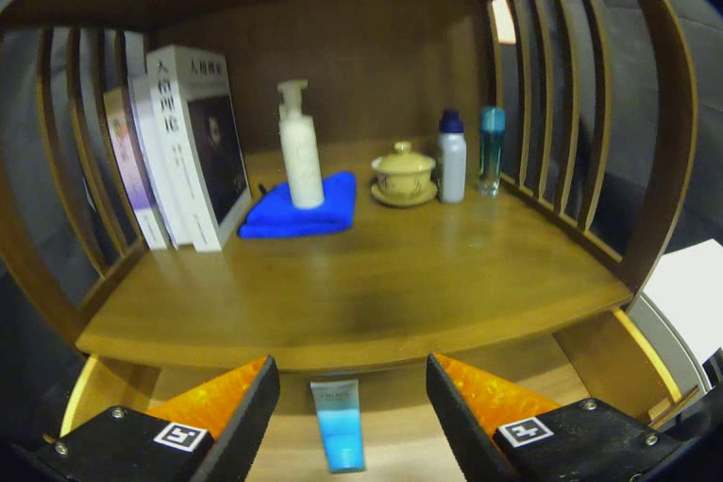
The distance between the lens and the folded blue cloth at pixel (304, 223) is 36.1 centimeters.
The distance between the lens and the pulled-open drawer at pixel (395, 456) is 20.1 centimeters.
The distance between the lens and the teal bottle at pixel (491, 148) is 39.2 centimeters.
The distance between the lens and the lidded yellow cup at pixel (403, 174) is 37.1 centimeters.
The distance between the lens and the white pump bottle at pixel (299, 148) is 36.0 centimeters.
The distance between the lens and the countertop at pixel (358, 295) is 25.5 centimeters.
